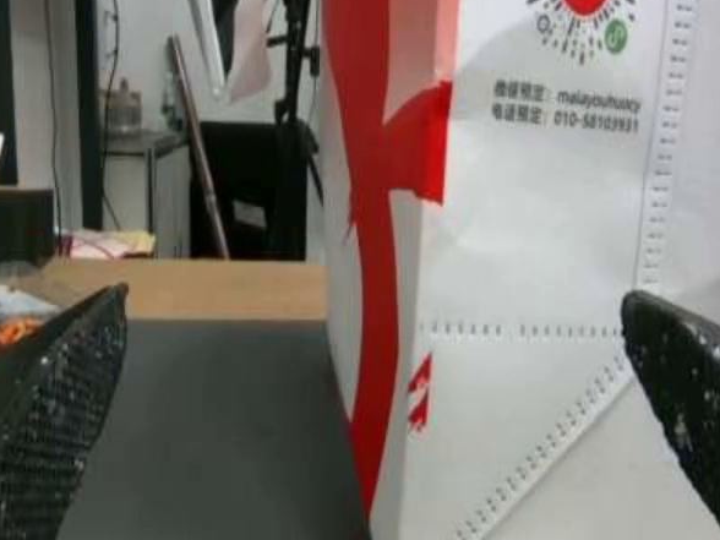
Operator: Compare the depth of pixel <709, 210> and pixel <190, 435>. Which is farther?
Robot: Farther: pixel <190, 435>
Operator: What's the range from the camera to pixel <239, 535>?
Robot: About 29.2 cm from the camera.
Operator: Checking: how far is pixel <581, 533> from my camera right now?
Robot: It's 22.6 cm away.
